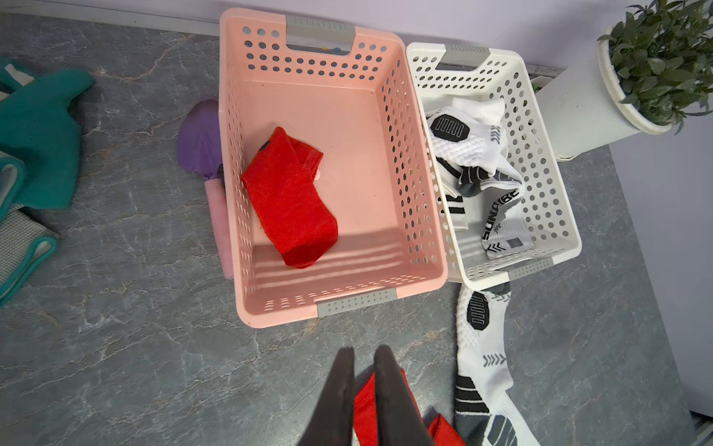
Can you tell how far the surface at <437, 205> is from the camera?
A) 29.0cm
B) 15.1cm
A) 29.0cm
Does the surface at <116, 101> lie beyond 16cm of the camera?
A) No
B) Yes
B) Yes
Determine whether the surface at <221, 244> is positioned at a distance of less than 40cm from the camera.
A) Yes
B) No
A) Yes
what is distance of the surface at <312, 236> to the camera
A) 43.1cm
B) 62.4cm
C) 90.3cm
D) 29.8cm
D) 29.8cm
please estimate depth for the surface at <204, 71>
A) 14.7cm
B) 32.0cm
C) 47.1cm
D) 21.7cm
B) 32.0cm
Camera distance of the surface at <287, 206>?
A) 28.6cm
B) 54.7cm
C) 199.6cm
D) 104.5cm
A) 28.6cm
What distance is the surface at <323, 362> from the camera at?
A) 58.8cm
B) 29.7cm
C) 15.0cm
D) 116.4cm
B) 29.7cm
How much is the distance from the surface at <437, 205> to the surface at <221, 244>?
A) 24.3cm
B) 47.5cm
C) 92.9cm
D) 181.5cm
A) 24.3cm
